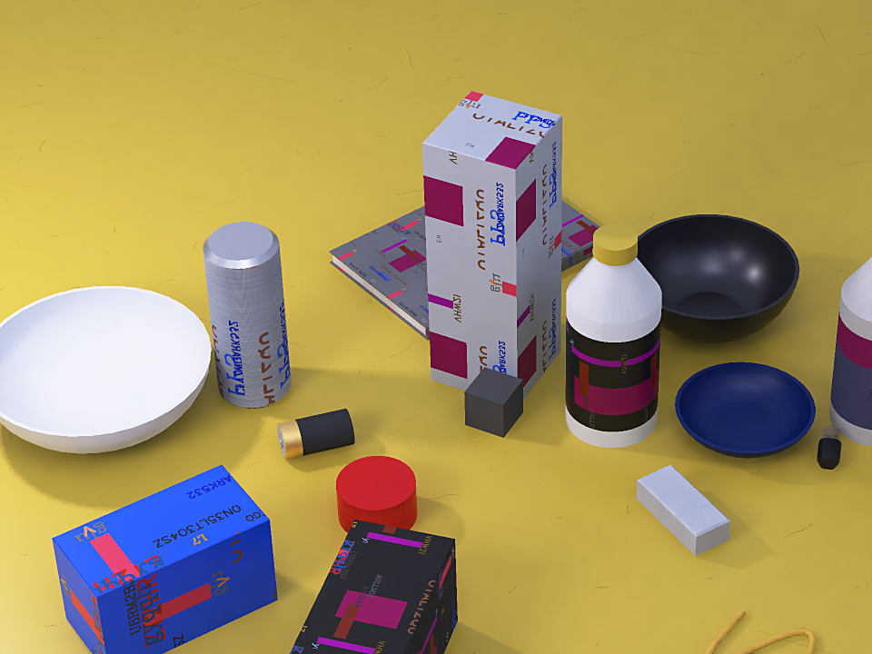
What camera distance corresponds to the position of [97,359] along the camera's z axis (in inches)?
69.26

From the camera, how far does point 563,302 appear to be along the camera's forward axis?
5.928 feet

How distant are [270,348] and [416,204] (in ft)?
0.89

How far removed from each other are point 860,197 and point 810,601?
0.46 m

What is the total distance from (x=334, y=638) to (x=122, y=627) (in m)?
0.15

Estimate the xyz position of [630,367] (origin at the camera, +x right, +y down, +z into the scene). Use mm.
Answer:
(133, 28, 1633)

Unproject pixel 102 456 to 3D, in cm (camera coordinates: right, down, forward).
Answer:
(-23.5, 9.1, 168.6)

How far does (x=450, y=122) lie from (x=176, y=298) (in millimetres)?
310

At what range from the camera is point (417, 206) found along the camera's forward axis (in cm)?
190.9

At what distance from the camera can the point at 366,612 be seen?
1.46 meters

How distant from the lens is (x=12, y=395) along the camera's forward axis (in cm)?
171.6

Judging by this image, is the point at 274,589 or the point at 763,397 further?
the point at 763,397

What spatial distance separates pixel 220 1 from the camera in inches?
85.20

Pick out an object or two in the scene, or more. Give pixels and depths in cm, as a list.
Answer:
- bowl [718, 275]: 181.3 cm
- block [683, 510]: 159.7 cm

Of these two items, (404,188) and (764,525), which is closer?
(764,525)

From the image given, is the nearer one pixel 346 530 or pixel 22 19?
pixel 346 530

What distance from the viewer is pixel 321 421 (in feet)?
5.48

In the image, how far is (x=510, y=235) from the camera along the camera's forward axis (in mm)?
1619
